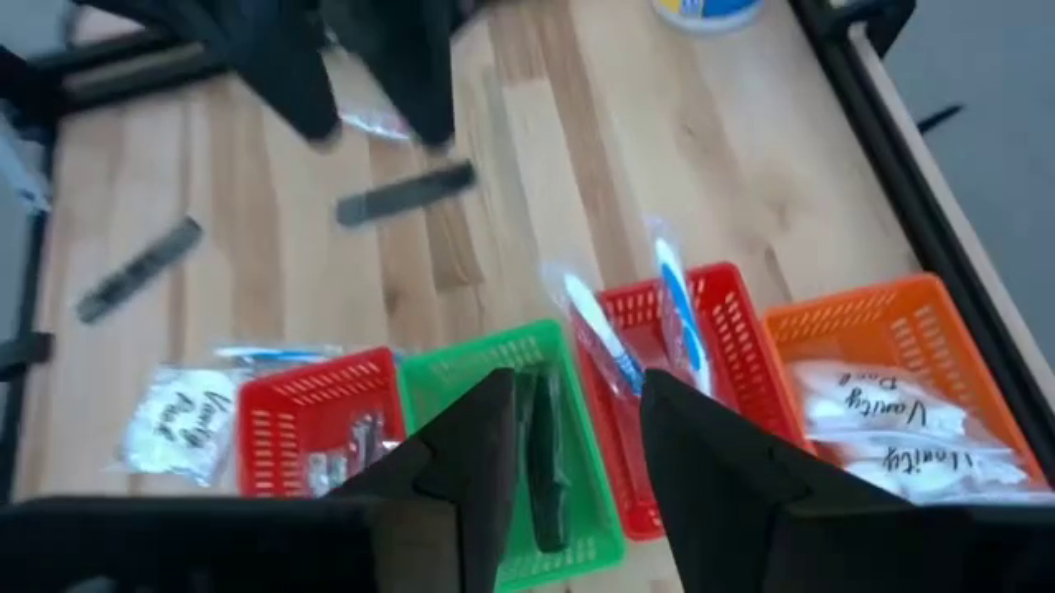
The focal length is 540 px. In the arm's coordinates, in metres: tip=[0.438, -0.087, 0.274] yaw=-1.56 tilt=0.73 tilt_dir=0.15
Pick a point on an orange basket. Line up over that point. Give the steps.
Orange basket: at (872, 387)
Spot straight below the gripper: (592, 464)
Error right in the image ≈ 0.164 m
Error up in the image ≈ 0.041 m
Image right, in the arm's axes = (cos(yaw), sin(yaw)) = (cos(-1.56), sin(-1.56)) = (0.011, -1.000)
Image up, in the arm's axes = (-sin(yaw), cos(yaw)) = (1.000, 0.011)
Move = error right × image right + error up × image up = 0.164 × (0.011, -1.000) + 0.041 × (1.000, 0.011) = (0.043, -0.164) m
Target = tip + move = (0.438, -0.087) + (0.043, -0.164) = (0.481, -0.251) m
Length of the move = √(0.043² + (-0.164)²) = 0.170 m
Lined up before moving (within 0.02 m)? 0.170 ≥ 0.02, so no
